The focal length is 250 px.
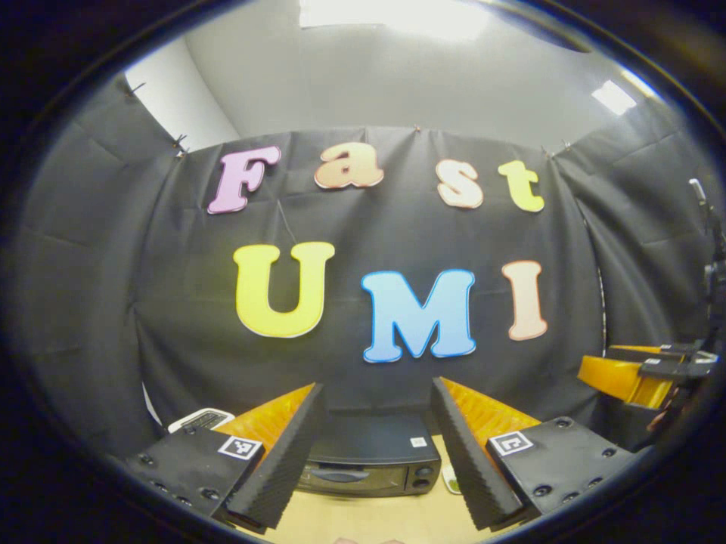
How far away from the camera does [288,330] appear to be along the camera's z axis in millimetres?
701

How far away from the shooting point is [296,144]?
89.9 centimetres

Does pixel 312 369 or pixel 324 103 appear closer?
pixel 312 369

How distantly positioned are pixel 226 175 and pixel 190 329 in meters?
0.723

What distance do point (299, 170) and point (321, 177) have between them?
0.109m

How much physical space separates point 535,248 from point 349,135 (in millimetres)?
966

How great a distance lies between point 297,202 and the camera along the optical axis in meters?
0.823

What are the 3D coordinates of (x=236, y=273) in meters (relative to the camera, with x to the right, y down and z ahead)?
(-0.431, 0.003, 0.744)

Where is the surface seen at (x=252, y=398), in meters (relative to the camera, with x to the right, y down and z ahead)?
(-0.371, 0.473, 0.638)

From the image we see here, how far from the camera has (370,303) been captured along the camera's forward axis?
74.6cm

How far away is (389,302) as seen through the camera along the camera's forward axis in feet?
2.440

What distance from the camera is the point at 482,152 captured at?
92.4 cm

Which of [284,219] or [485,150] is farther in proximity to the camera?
[485,150]

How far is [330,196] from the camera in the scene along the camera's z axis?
0.825m

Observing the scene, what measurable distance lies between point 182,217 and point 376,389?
105.4 cm

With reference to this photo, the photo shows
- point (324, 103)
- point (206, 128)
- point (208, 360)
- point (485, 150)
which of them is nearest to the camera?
point (208, 360)

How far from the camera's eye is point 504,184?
2.889 feet

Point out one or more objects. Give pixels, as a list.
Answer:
- bench (371, 517)
- oven (371, 461)
- handle (339, 475)
